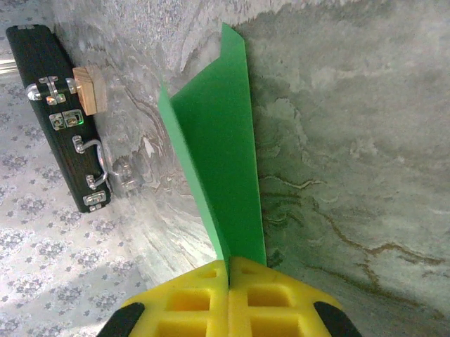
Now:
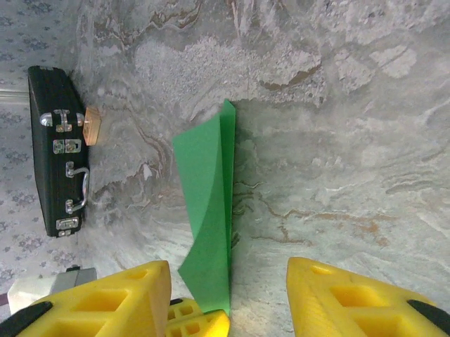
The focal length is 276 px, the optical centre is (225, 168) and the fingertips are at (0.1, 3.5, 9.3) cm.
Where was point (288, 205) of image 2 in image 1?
[381, 232]
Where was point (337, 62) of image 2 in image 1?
out of view
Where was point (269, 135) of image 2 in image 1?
[328, 88]
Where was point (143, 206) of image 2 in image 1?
[154, 187]
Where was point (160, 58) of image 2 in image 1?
out of view
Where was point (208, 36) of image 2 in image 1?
out of view
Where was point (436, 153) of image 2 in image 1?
out of view
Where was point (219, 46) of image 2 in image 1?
out of view
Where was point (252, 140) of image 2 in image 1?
[289, 100]
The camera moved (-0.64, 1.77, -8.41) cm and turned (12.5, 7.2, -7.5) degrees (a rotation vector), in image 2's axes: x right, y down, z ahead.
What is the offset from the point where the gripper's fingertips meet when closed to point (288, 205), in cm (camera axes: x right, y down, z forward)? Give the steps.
In image 1: (381, 232)
Lens distortion: small
Corrected for the turn = (381, 232) rotated by (-12.5, -7.2, 7.5) degrees = (335, 312)
Parallax in y = 312 - 205 = 107 px
Pixels from centre = 312 - 168 = 144 px
Depth = (focal length · move down - pixels from centre · move ahead) / parallax = (276 · 1.77 - 144 · (-8.41)) / 107 = (488.52 - (-1211.04)) / 107 = 1699.56 / 107 = 15.9 cm
Right of the camera = (x - centre x) · depth / focal length = (288 - 225) · 15.9 / 276 = 3.6 cm
Down from the camera = (y - centre y) · depth / focal length = (205 - 168) · 15.9 / 276 = 2.1 cm
From the fingertips = (right, down, depth) - fingertips = (3.6, 2.1, 15.9) - (0.1, 3.5, 9.3) = (3.5, -1.4, 6.6) cm
Would closing now pinch that exact spot? no
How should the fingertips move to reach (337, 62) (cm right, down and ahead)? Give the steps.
In image 1: out of view, so can't triangulate
Depth ≈ 12.5 cm
Right of the camera = (x - centre x) · depth / focal length = (337 - 225) · 12.5 / 276 = 5.1 cm
Down from the camera = (y - centre y) · depth / focal length = (62 - 168) · 12.5 / 276 = -4.8 cm
From the fingertips = (right, down, depth) - fingertips = (5.1, -4.8, 12.5) - (0.1, 3.5, 9.3) = (5.0, -8.3, 3.2) cm
Would closing now pinch that exact spot? no
